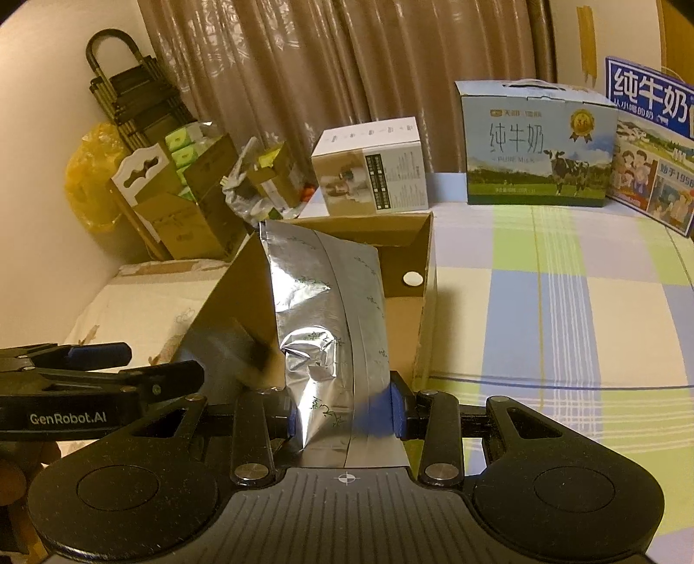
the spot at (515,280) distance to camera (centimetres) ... 39.9
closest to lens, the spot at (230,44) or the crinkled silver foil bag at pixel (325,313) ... crinkled silver foil bag at pixel (325,313)
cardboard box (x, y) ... (427,295)
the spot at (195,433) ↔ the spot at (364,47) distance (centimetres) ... 145.8
